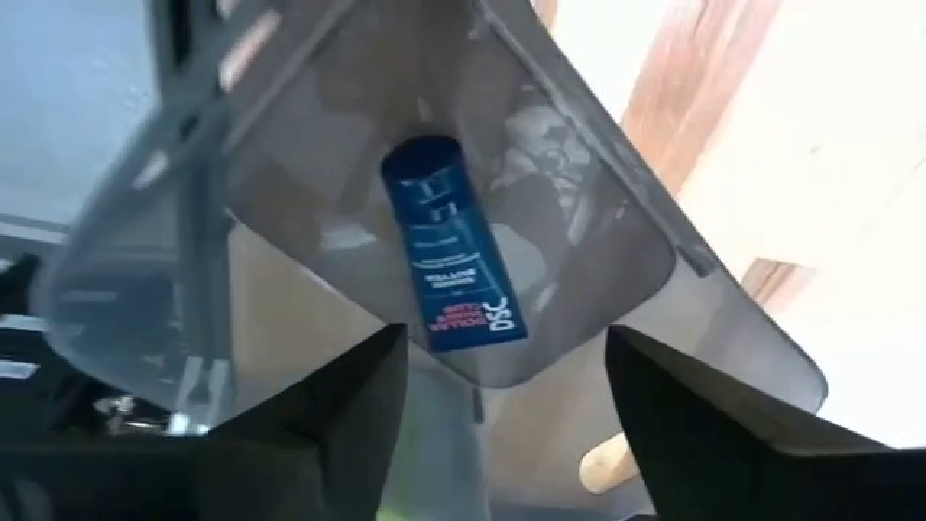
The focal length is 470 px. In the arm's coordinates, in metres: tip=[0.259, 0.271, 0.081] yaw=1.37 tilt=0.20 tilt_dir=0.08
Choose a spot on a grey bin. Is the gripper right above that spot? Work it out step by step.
Grey bin: pixel (290, 188)
Spot straight below the gripper: (476, 183)
Gap right in the picture ≈ -0.075 m
Gap up in the picture ≈ -0.001 m
Picture right, in the arm's axes = (cos(yaw), sin(yaw)) = (cos(1.37), sin(1.37)) = (0.199, 0.980)
Picture up, in the arm's axes = (-sin(yaw), cos(yaw)) = (-0.980, 0.199)
Move = gap right · picture right + gap up · picture up = -0.075 · (0.199, 0.980) + (-0.001) · (-0.980, 0.199) = (-0.014, -0.074) m
Goal = tip + move = (0.259, 0.271) + (-0.014, -0.074) = (0.245, 0.197) m
Distance to move = √((-0.014)² + (-0.074)²) = 0.075 m
Lined up (within 0.02 m)? 0.075 ≥ 0.02, so no
